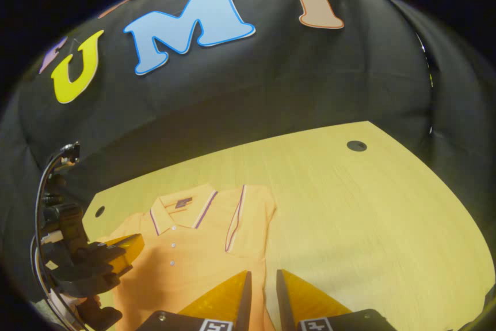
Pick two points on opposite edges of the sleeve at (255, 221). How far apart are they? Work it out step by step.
Real size ≈ 6.9 cm
Opposite edges: (233, 216), (268, 225)
Size in the image = √((268 − 233)² + (225 − 216)²) = 36 px
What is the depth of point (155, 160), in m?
0.587
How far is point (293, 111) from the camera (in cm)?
54.3
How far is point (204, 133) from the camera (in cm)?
55.4
